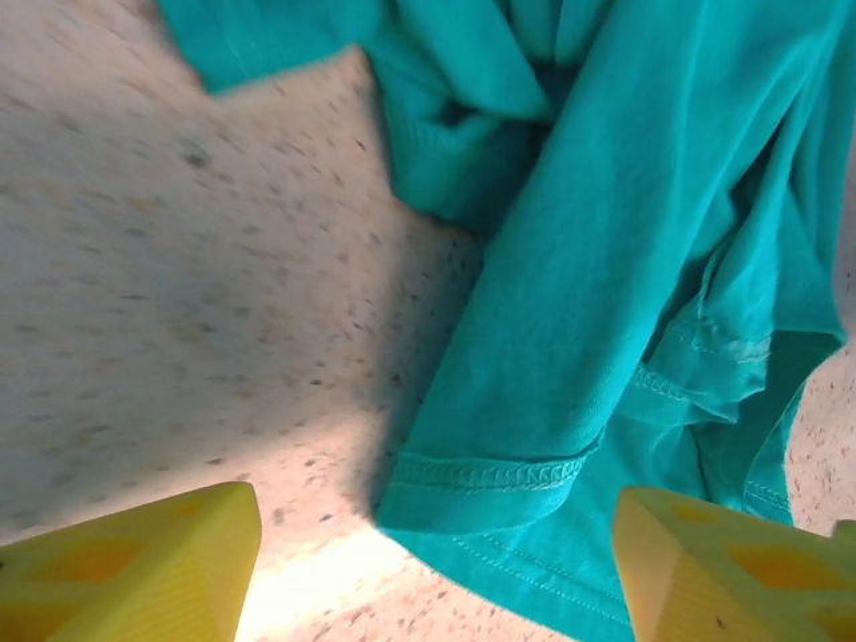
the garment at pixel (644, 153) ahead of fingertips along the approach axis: 5.3 cm.
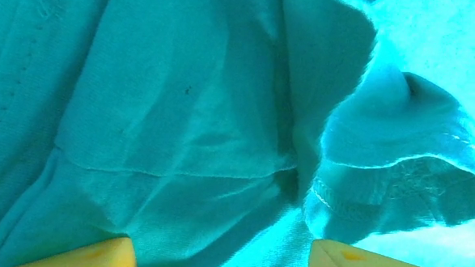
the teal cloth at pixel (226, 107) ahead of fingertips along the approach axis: 2.0 cm.
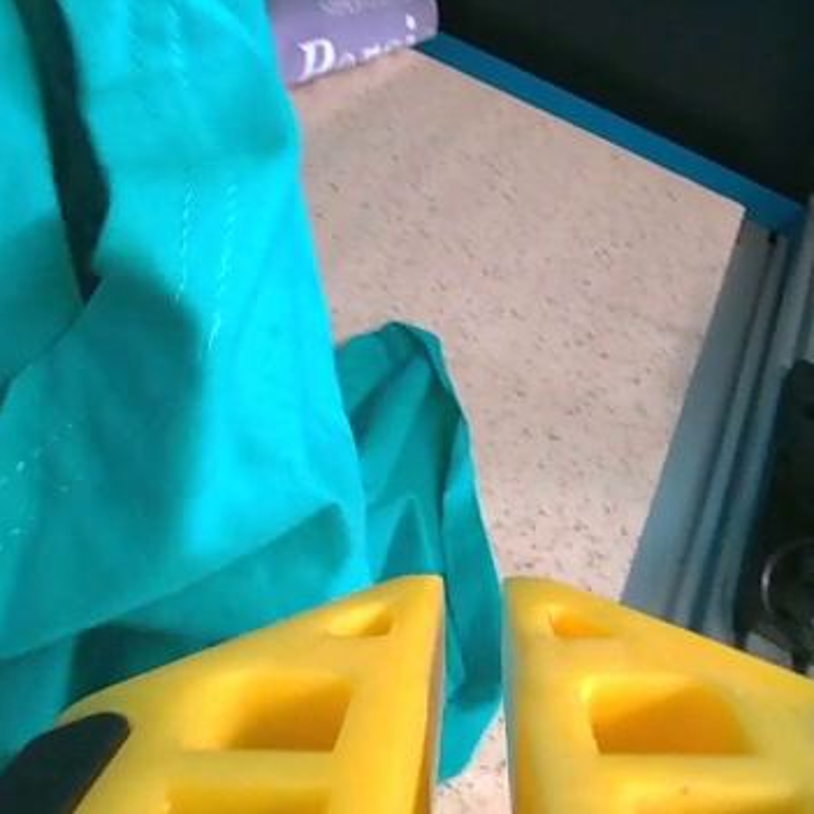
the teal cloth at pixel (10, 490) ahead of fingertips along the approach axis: 2.8 cm.
